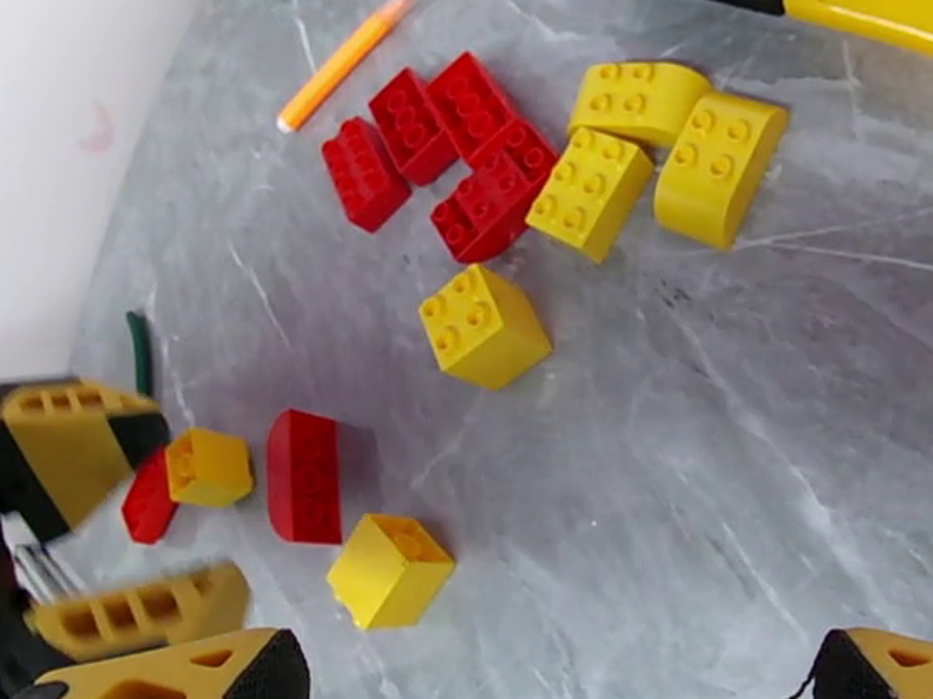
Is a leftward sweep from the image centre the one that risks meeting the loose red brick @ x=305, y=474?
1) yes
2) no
1)
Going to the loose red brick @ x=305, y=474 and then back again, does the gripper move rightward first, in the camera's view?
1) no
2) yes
1)
